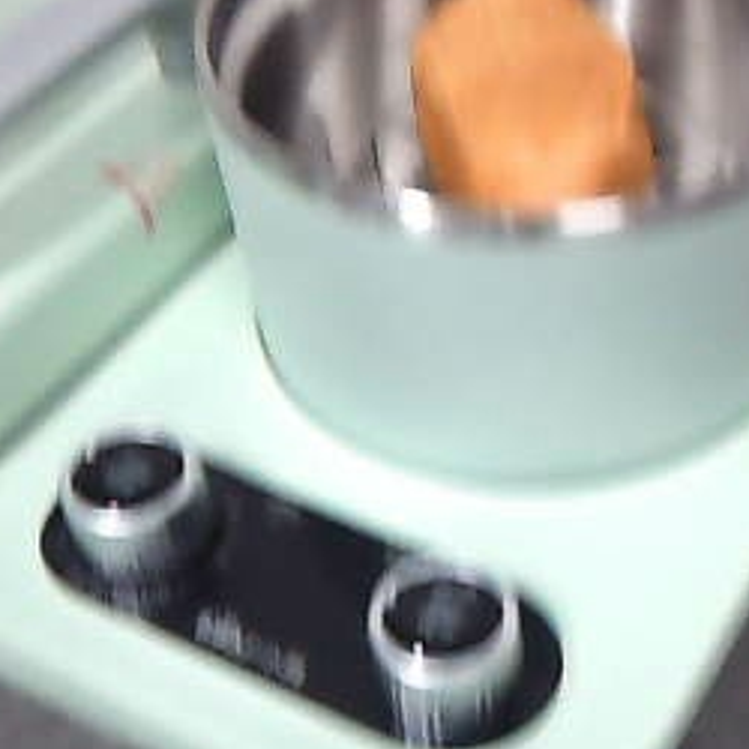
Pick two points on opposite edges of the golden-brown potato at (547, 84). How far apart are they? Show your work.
Physical size ≈ 5.1 cm
Edges: (417, 112), (633, 66)
Size in pixels = √((633 − 417)² + (112 − 66)²) = 221 px
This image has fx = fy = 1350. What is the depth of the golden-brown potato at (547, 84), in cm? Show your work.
Depth = focal length × physical size ÷ size in pixels = 1350 × 5.1 ÷ 221 = 31.2 cm
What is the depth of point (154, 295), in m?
0.378
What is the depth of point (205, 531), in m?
0.320
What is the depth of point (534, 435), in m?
0.319
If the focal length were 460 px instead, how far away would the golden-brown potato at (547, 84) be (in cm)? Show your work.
Depth = focal length × physical size ÷ size in pixels = 460 × 5.1 ÷ 221 = 10.6 cm
